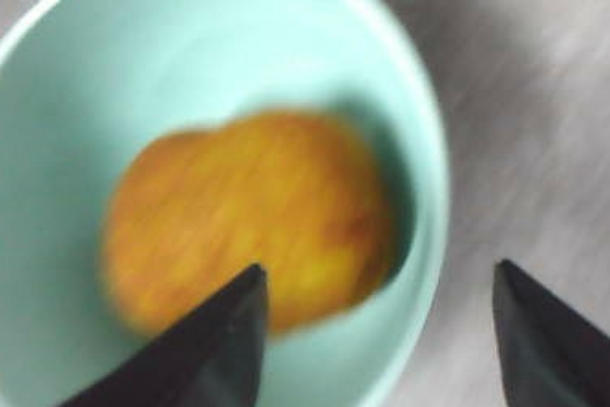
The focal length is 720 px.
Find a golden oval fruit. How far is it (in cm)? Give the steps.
Pixel: (242, 220)
Opposite edges: (101, 267), (388, 192)
Span in the image = √((388 − 101)² + (267 − 192)²) = 297 px
Real span ≈ 7.3 cm
Depth = focal length × real span / span in the image = 720 × 7.3 / 297 = 17.7 cm
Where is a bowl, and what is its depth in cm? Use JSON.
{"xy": [60, 100], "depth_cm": 18.9}
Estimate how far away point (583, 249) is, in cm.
18.5
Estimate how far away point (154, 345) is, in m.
0.09
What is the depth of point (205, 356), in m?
0.09
